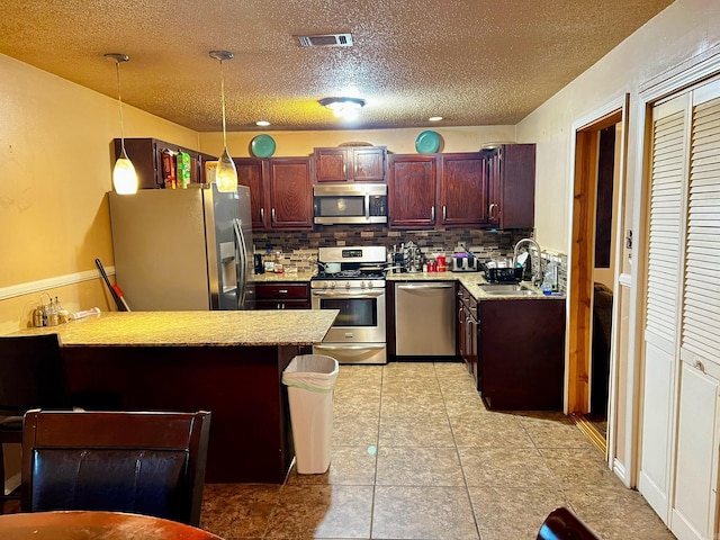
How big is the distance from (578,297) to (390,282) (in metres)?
1.80

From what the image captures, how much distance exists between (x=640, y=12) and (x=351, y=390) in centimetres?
320

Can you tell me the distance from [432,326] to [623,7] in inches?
123

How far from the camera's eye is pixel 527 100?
12.8 feet

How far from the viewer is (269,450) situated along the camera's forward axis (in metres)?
2.66

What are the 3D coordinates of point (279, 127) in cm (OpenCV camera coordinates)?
(-83, -146, 492)

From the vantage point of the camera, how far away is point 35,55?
258cm

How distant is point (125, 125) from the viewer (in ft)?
12.2

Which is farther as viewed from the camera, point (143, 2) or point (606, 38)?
point (606, 38)

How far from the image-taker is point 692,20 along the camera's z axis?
195 centimetres

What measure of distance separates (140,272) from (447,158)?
9.95 feet

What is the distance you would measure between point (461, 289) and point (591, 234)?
53.9 inches

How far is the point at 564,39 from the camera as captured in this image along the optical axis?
2498 millimetres

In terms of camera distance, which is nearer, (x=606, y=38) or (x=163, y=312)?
(x=606, y=38)

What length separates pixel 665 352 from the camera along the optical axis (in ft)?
7.18

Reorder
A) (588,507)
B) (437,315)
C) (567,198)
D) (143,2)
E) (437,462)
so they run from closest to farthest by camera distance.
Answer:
1. (143,2)
2. (588,507)
3. (437,462)
4. (567,198)
5. (437,315)

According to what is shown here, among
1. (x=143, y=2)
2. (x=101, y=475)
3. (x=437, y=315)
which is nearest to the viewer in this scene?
(x=101, y=475)

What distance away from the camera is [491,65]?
115 inches

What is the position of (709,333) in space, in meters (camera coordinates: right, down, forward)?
(1.38, 0.25, 1.88)

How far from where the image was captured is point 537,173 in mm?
4250

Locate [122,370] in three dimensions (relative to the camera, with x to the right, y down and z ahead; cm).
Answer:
(-133, 56, 267)

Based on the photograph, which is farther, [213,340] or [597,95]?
[597,95]

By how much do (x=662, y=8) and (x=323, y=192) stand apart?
3257 millimetres
